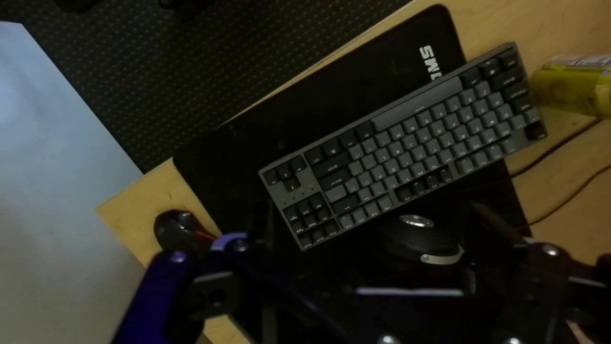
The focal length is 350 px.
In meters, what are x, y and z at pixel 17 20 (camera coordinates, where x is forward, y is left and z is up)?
(1.154, 0.951, 0.503)

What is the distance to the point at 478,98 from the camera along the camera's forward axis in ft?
1.39

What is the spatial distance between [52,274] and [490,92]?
889mm

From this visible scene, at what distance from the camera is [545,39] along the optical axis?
433mm

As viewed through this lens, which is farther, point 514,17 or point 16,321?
point 16,321

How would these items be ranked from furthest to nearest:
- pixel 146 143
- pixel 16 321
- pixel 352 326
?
pixel 146 143 → pixel 16 321 → pixel 352 326

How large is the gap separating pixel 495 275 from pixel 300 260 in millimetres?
413

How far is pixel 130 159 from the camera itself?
4.250 ft

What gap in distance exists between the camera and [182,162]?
0.48 m

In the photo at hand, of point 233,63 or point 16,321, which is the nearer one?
point 16,321

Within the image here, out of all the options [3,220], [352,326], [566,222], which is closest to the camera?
[352,326]

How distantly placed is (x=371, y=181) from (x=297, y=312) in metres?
0.38

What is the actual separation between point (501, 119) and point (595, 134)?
155mm

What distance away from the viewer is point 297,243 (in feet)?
1.71

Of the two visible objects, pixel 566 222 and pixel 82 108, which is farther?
pixel 82 108

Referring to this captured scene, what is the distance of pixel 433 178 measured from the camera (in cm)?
45.1

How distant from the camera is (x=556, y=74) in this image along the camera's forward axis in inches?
15.75

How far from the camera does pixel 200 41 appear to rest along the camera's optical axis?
117.3 centimetres

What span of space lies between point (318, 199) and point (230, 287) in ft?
1.16

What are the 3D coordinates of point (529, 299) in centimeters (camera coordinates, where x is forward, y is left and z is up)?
(8.6, -5.5, -3.1)

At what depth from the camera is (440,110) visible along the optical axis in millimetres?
429

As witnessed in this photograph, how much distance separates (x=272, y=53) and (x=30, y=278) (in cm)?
89.5

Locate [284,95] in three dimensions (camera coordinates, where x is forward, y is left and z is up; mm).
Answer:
(452, 29, 101)
